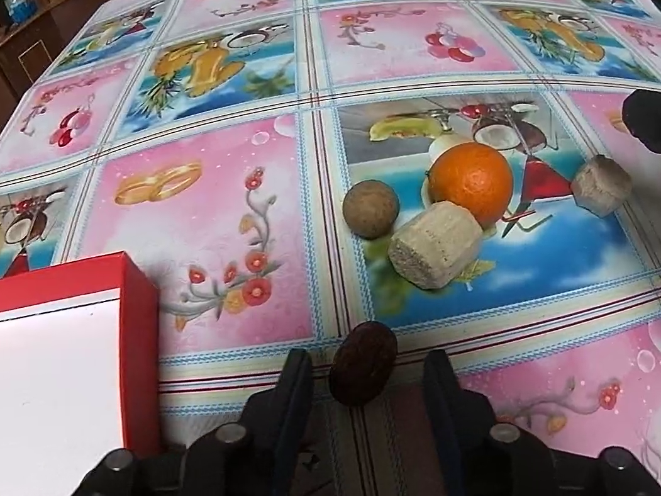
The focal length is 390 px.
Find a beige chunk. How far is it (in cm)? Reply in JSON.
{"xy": [433, 246], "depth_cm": 12.7}
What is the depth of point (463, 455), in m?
0.073
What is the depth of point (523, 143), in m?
0.184
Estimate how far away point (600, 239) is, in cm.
15.3
